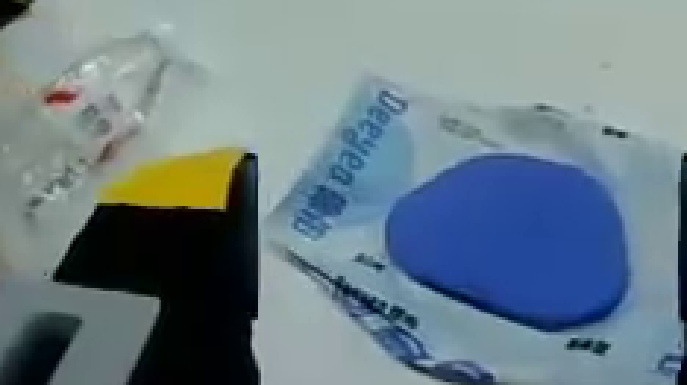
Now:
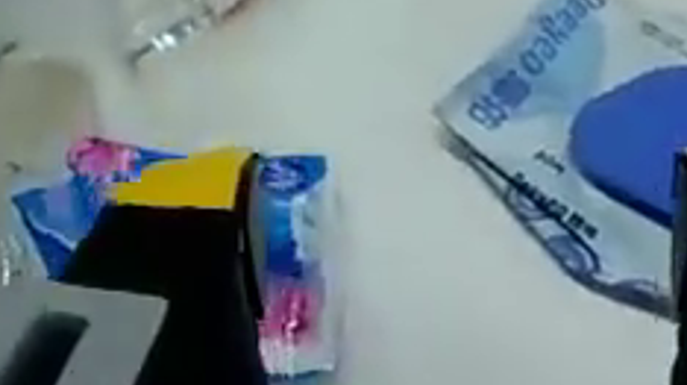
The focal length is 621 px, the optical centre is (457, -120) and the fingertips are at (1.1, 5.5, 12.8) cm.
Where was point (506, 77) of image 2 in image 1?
[319, 192]
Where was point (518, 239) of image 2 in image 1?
[351, 334]
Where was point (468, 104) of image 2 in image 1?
[292, 219]
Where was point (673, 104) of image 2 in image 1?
[478, 192]
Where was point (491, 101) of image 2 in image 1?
[312, 214]
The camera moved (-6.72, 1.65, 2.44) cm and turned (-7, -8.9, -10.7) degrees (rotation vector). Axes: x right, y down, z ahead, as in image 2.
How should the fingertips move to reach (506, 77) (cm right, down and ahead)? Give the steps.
In image 1: (319, 192)
Lens distortion: too large to triangulate
Depth ≈ 26.1 cm
Right of the camera ≈ 2.2 cm
Down from the camera ≈ 8.6 cm
From the fingertips = (right, down, depth) - fingertips = (2.2, 8.6, 26.1) - (1.1, 5.5, 12.8) = (1.1, 3.1, 13.3) cm
Would closing now pinch that exact spot? no
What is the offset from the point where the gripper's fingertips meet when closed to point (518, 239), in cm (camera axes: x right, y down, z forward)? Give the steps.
In image 1: (351, 334)
Lens distortion: too large to triangulate
Depth ≈ 21.4 cm
Right of the camera ≈ 2.4 cm
Down from the camera ≈ 14.1 cm
From the fingertips = (right, down, depth) - fingertips = (2.4, 14.1, 21.4) - (1.1, 5.5, 12.8) = (1.3, 8.6, 8.6) cm
Would closing now pinch that exact spot? no
